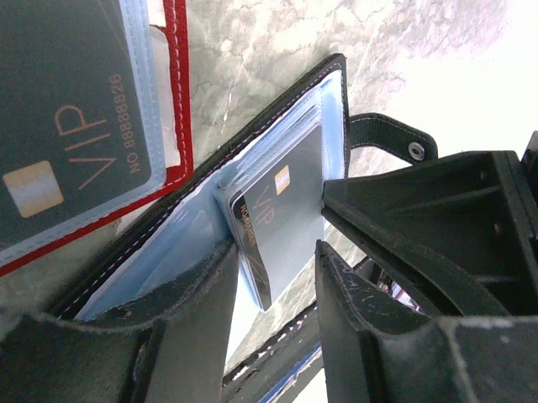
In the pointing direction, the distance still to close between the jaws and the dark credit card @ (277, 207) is 1.6 cm.
